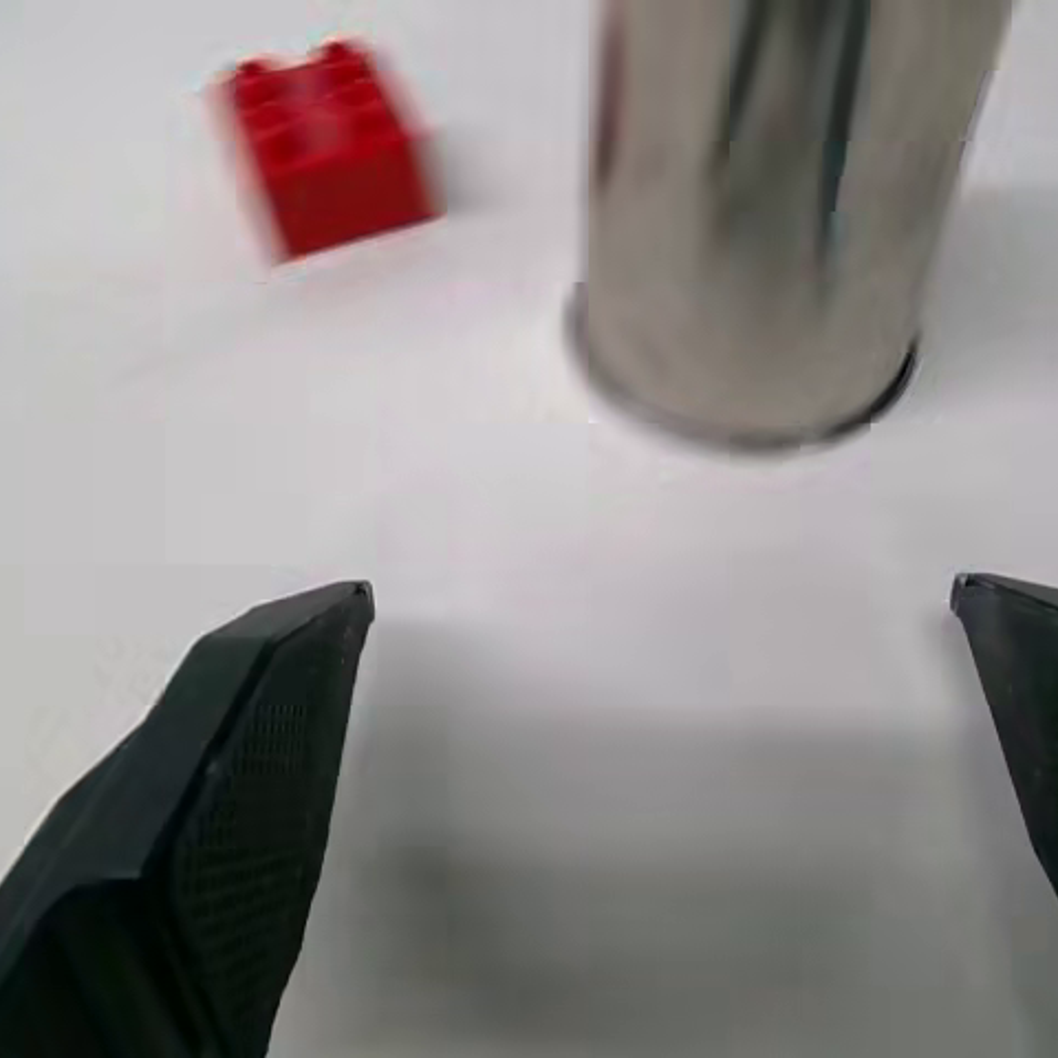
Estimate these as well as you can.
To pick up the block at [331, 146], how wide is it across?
about 2.8 cm
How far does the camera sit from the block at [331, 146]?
about 15.0 cm
